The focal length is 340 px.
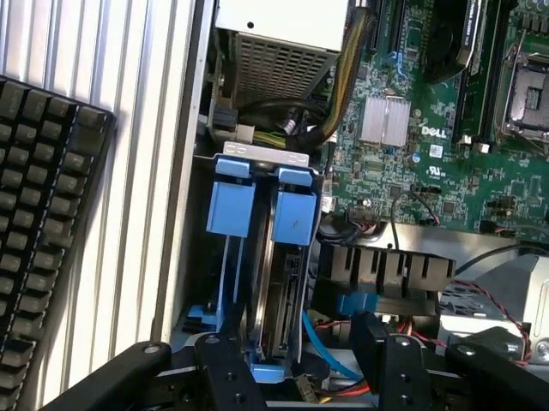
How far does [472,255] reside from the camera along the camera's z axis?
1.168 feet

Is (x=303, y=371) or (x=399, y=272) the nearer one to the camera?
(x=303, y=371)

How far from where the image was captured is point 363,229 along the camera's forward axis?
0.319 metres

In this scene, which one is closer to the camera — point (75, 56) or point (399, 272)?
point (399, 272)

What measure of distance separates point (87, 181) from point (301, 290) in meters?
0.220

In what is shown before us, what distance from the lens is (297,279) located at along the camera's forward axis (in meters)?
0.187

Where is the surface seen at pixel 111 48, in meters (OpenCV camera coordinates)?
(-0.152, -0.151, 0.314)

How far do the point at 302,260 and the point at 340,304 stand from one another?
7.4cm

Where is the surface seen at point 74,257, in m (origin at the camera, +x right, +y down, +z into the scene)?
(-0.186, 0.045, 0.312)

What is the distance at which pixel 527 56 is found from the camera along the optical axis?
335 mm

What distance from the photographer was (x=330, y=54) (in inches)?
6.66

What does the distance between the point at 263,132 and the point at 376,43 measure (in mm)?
160

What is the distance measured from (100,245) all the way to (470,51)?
0.361 metres

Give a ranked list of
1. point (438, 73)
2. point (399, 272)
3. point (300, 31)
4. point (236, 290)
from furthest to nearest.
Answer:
point (438, 73) → point (399, 272) → point (236, 290) → point (300, 31)

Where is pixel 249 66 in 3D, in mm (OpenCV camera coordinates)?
(-15, -86, 202)

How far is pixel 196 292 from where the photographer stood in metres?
0.226

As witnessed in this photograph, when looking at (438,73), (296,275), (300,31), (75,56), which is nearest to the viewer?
(300,31)

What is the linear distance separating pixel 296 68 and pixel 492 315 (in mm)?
246

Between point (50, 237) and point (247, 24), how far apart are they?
24.9cm

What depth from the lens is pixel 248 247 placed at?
21.1 cm

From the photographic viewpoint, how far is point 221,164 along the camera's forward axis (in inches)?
6.63

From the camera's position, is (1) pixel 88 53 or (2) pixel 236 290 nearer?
(2) pixel 236 290

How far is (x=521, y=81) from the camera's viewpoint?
0.336 meters
